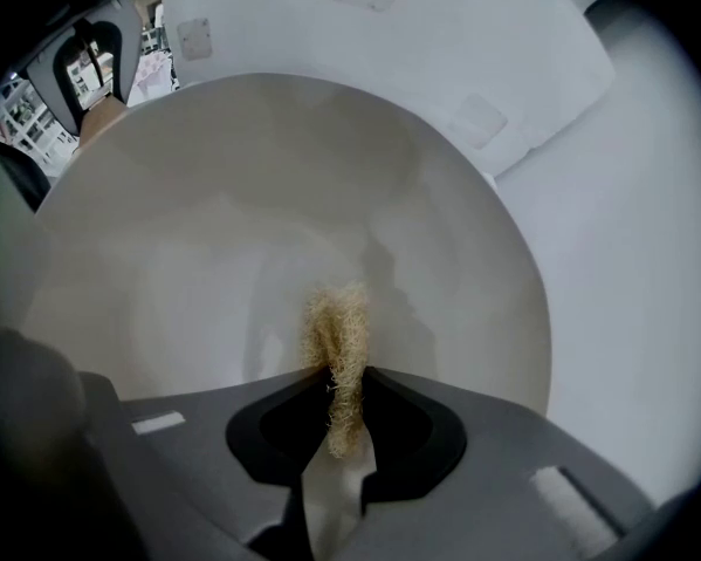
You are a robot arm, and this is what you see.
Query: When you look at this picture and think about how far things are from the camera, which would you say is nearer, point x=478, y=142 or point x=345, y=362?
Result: Going with point x=345, y=362.
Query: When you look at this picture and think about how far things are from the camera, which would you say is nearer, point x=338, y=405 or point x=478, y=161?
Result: Going with point x=338, y=405.
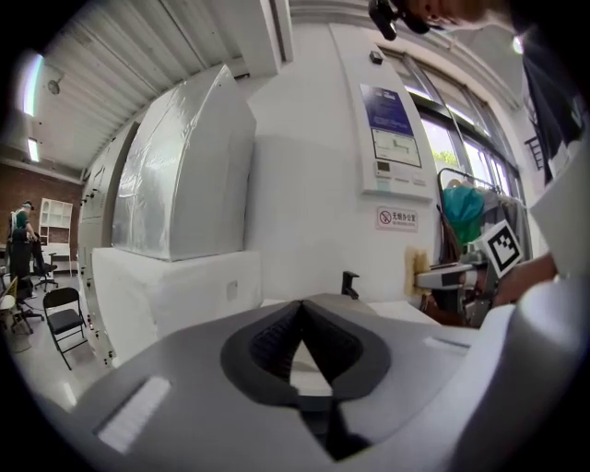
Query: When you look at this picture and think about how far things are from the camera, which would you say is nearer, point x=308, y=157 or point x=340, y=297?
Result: Going with point x=340, y=297.
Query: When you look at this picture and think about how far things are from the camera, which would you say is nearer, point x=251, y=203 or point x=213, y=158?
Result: Going with point x=213, y=158.
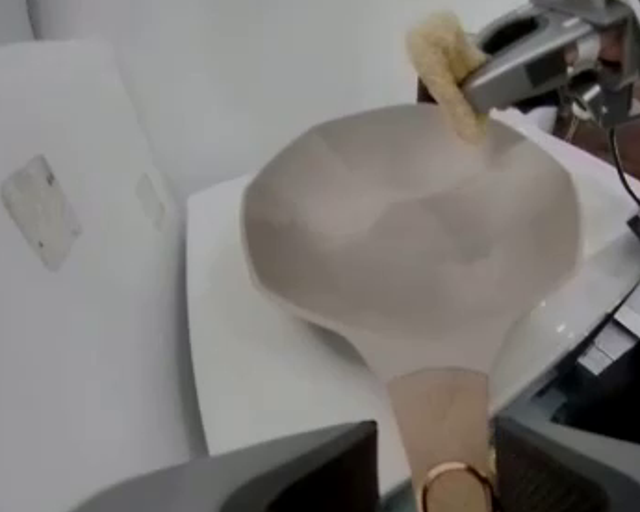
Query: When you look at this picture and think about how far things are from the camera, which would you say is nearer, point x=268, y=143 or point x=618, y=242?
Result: Going with point x=618, y=242.
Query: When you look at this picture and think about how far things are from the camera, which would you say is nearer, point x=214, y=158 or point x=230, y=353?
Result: Going with point x=230, y=353.
